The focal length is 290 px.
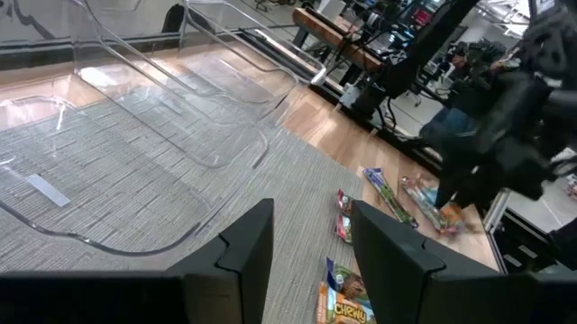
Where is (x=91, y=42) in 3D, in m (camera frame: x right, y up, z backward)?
(-0.271, 0.166, -0.392)

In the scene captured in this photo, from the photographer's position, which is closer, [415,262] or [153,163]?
[415,262]

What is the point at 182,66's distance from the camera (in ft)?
1.628

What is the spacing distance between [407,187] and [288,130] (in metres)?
0.257

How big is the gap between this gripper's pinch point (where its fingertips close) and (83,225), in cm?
21.5

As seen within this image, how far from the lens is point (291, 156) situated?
45.7cm

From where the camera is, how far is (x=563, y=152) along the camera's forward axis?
331mm

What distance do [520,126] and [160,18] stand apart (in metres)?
0.575

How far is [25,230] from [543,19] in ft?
1.927

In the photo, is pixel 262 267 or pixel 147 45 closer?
pixel 262 267

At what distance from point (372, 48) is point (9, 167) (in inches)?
70.54

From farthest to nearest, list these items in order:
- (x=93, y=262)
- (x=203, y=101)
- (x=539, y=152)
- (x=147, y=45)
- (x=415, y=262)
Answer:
(x=147, y=45) → (x=203, y=101) → (x=539, y=152) → (x=93, y=262) → (x=415, y=262)

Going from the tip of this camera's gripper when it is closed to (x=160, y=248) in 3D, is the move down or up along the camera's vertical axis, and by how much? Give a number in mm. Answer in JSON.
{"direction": "down", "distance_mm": 53}

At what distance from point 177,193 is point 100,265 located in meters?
0.099

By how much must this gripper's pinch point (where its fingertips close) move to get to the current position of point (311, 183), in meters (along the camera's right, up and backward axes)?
(0.021, -0.008, -0.322)

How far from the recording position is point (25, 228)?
0.685 ft

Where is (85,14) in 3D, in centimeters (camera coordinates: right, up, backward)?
(-25.9, 18.9, -36.4)

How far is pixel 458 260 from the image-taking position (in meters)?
0.063

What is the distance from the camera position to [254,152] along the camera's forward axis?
0.417 meters

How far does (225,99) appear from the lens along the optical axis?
48.7 cm

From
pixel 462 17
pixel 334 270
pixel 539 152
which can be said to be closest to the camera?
pixel 334 270

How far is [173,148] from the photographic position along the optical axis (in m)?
0.342

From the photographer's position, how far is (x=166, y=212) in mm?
276

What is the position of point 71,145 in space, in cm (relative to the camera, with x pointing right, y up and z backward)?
(-21.0, 1.8, -27.7)

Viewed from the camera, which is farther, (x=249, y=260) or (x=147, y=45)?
(x=147, y=45)

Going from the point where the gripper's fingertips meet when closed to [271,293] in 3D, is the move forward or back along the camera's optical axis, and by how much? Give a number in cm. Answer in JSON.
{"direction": "forward", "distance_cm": 16.0}

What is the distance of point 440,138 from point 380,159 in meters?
0.236
